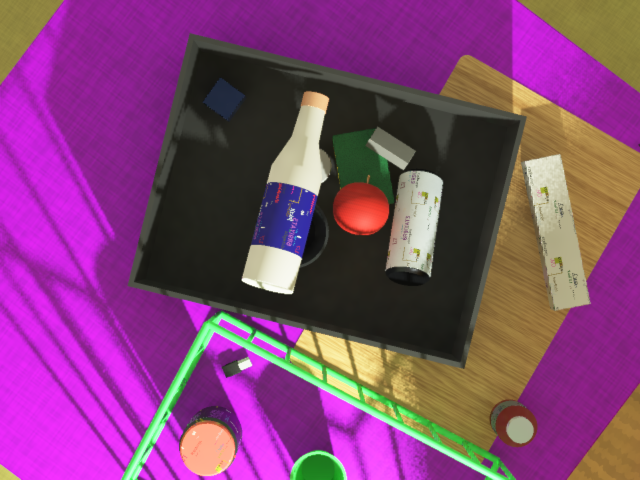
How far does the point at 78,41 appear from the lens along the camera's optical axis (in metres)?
1.855

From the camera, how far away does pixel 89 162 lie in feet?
6.088

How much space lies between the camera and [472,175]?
1852 mm

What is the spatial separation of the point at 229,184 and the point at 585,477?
3.396 feet

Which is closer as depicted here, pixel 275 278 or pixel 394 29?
pixel 275 278

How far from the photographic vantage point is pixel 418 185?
1795mm

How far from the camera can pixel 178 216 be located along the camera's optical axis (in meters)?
1.852

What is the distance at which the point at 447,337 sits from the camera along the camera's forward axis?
1.853 m

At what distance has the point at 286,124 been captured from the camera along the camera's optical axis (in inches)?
72.87

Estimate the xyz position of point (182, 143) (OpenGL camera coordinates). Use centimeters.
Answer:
(-16.9, 11.9, -185.1)

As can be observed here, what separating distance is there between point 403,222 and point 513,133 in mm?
166

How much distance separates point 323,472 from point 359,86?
18.70 inches

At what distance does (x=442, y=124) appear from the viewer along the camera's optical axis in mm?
1851

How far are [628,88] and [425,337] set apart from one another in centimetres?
39.6

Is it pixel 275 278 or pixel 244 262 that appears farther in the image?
pixel 244 262

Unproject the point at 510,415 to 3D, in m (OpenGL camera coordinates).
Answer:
(0.224, -0.206, -1.771)
